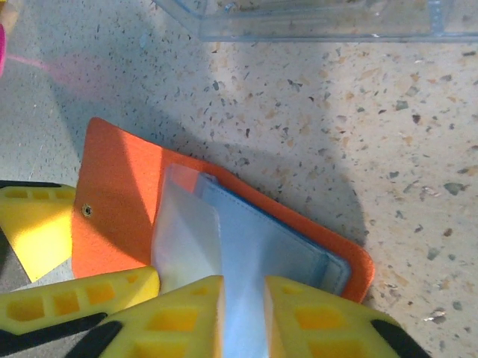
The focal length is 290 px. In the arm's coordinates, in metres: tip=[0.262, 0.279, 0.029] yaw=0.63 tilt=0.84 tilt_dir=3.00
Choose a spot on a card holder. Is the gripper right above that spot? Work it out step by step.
Card holder: at (112, 216)
Going straight down, the gripper lands at: (264, 283)
Offset right in the picture ≈ -0.087 m
Offset up in the picture ≈ 0.023 m
Picture right, in the arm's axes = (cos(yaw), sin(yaw)) = (cos(0.63), sin(0.63)) = (0.808, 0.589)
Picture up, in the arm's axes = (-sin(yaw), cos(yaw)) = (-0.589, 0.808)
Move = offset right × picture right + offset up × picture up = -0.087 × (0.808, 0.589) + 0.023 × (-0.589, 0.808) = (-0.084, -0.033) m
Goal = tip + move = (0.262, 0.279) + (-0.084, -0.033) = (0.178, 0.246) m
Length of the move = √((-0.084)² + (-0.033)²) = 0.090 m
Lined up (within 0.02 m)? 0.090 ≥ 0.02, so no
